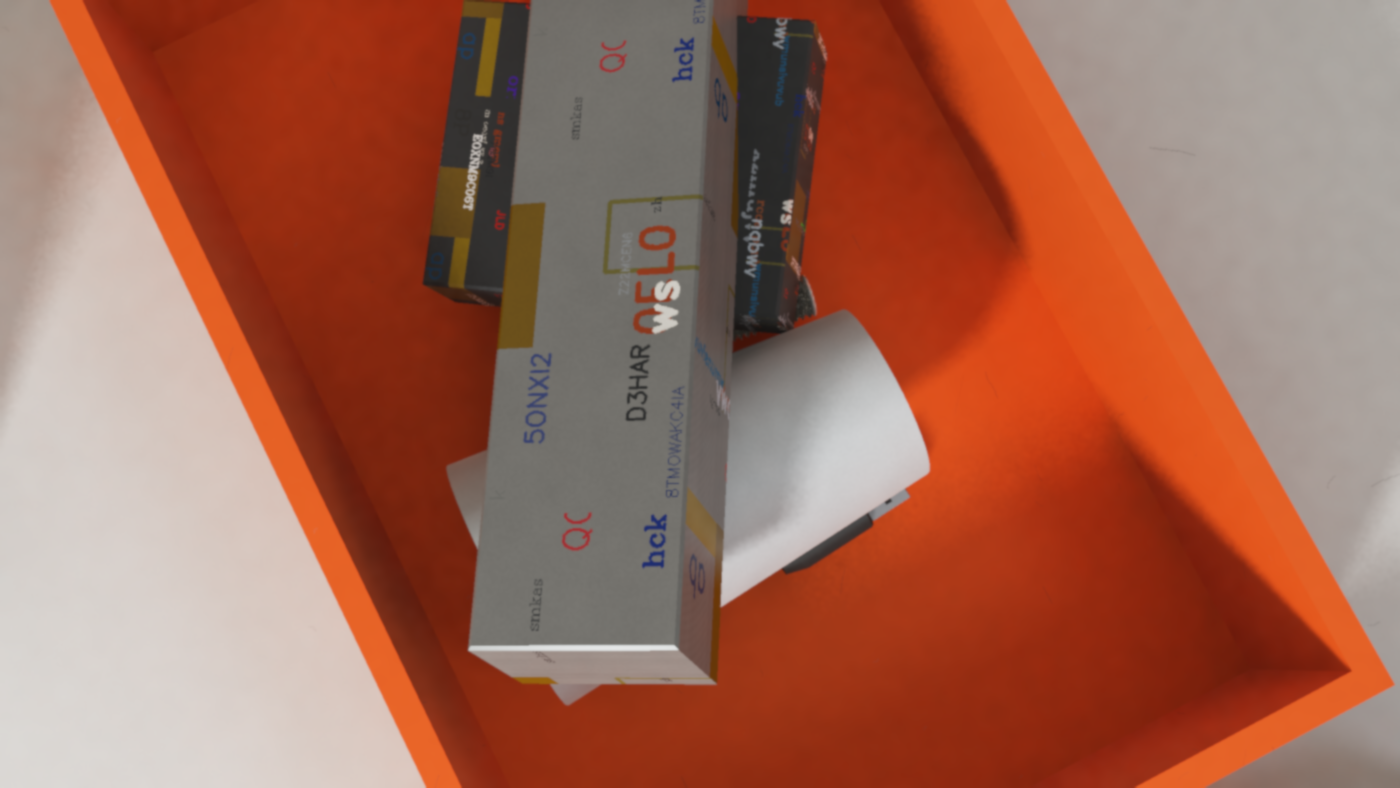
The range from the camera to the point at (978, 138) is 454 mm.
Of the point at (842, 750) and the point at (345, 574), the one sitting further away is the point at (842, 750).
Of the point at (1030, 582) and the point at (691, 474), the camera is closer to the point at (691, 474).
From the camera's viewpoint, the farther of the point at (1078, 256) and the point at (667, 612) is the point at (1078, 256).
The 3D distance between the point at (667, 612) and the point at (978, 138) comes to 172 mm.
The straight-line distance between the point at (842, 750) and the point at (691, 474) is 121 mm.
